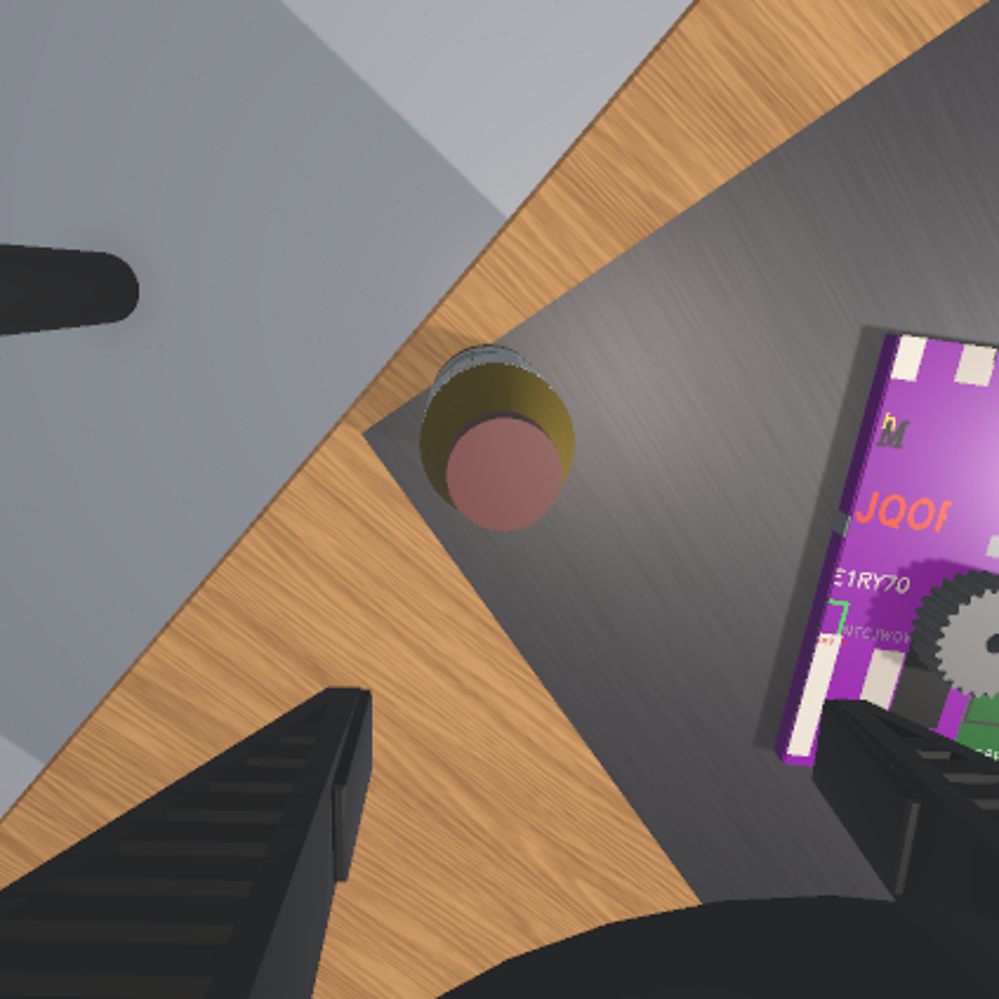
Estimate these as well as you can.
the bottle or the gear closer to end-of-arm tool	The bottle
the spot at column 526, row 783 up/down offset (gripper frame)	6.4 inches down
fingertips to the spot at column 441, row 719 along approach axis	9.3 inches
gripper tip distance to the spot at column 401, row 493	9.5 inches
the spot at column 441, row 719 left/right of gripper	Left
